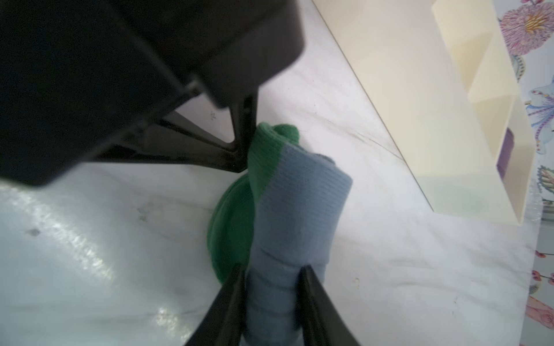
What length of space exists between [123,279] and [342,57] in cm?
23.2

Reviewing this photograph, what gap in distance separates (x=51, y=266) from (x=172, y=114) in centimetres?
8.9

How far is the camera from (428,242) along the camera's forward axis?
9.52 inches

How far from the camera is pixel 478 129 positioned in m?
0.16

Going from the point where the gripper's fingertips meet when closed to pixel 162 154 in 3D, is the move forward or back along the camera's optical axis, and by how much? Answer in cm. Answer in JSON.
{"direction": "back", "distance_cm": 1.8}

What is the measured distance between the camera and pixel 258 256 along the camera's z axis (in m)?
0.09

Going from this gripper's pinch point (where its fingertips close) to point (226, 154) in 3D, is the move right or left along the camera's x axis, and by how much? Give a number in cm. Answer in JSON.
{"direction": "left", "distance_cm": 2.2}

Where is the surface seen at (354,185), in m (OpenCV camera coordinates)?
(0.081, 0.019, 0.186)

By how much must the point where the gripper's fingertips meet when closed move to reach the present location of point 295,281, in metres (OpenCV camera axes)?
(0.012, -0.004, -0.012)

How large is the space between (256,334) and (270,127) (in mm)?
83

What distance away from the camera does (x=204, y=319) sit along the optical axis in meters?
0.06

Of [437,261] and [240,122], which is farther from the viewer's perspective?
[437,261]

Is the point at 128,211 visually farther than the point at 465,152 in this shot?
No

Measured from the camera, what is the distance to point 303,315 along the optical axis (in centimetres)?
7.9

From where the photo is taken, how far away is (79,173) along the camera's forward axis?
0.321 feet

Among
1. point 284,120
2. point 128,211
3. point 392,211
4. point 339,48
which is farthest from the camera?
point 392,211

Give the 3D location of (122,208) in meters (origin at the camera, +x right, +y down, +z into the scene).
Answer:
(-0.080, 0.022, 0.105)

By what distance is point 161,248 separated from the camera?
112 millimetres

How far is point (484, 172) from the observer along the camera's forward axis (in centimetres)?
17.6

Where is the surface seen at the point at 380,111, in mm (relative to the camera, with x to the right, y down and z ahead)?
(116, -51, 202)

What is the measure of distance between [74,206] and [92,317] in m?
0.05

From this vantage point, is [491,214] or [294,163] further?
[491,214]

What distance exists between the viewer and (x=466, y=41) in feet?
0.68

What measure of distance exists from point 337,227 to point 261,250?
0.11 metres

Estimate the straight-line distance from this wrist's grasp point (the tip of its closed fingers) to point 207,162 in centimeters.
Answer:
5.9

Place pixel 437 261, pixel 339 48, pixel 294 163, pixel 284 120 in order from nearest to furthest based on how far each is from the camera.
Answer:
pixel 294 163
pixel 284 120
pixel 339 48
pixel 437 261

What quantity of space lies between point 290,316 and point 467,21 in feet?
0.99
